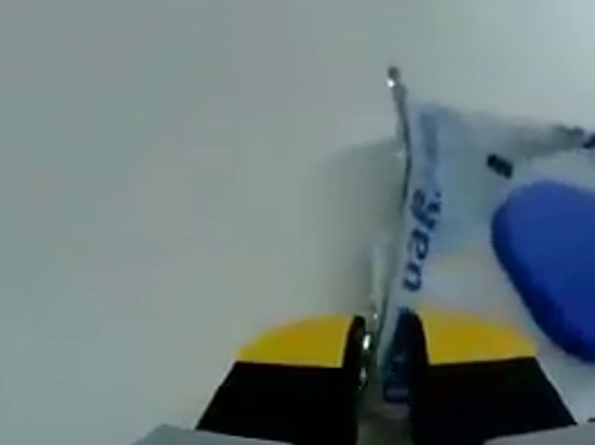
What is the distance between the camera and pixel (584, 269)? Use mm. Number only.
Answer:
148
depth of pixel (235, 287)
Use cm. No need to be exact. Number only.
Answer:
14
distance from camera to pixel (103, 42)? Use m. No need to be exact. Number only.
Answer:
0.16
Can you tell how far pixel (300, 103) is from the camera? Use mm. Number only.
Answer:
172
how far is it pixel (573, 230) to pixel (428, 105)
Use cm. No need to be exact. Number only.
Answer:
7
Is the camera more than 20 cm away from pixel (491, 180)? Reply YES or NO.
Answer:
NO
